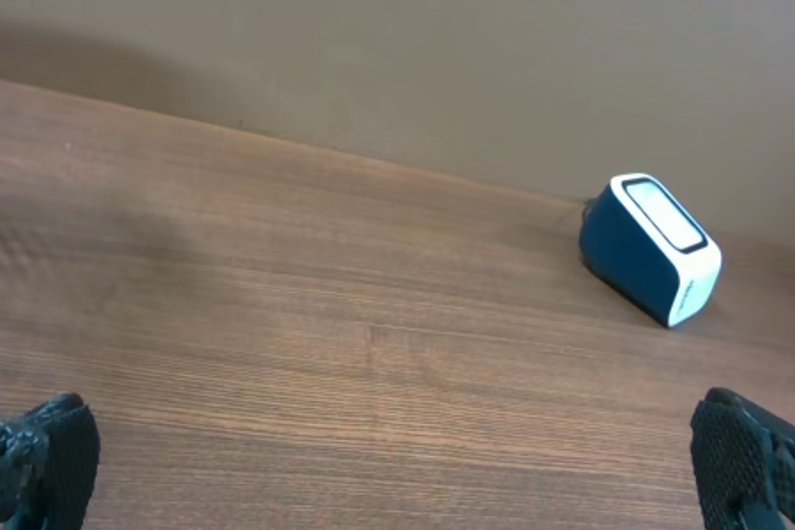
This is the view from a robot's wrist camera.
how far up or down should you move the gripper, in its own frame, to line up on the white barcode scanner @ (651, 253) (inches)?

down 6.5

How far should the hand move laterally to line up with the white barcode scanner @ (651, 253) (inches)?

right 8.4

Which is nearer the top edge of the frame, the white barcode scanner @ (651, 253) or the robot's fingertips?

the white barcode scanner @ (651, 253)

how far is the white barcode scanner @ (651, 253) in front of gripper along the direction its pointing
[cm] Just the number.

35.2

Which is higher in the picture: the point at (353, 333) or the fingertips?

the point at (353, 333)

